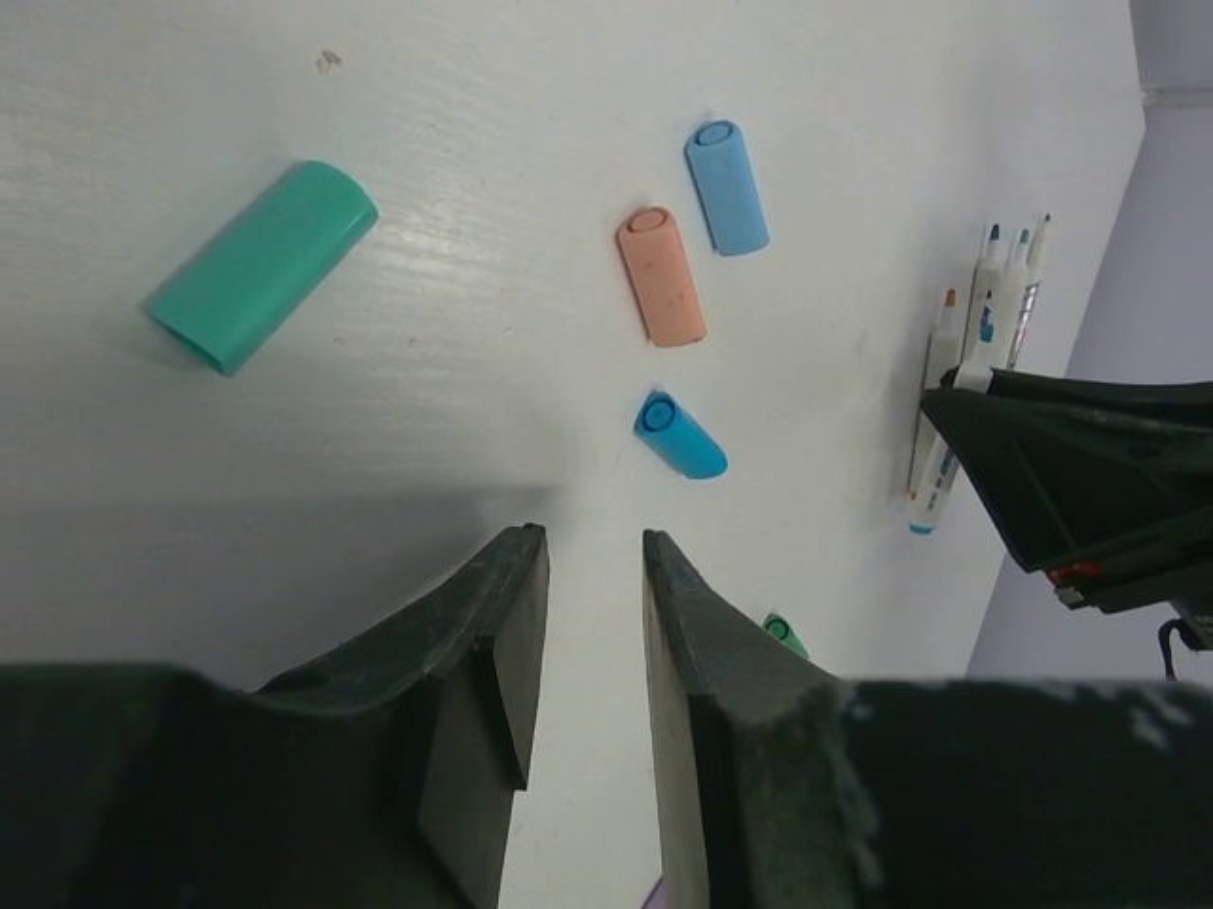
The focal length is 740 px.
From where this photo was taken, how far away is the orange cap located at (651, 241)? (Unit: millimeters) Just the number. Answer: 153
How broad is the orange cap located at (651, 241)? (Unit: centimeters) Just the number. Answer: 1.2
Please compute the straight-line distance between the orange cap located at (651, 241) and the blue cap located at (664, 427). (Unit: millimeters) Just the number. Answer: 45
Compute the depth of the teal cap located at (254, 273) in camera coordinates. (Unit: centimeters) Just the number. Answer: 9.3
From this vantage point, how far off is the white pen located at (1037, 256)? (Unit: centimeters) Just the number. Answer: 43.7
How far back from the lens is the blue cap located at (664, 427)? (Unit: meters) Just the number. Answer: 0.178
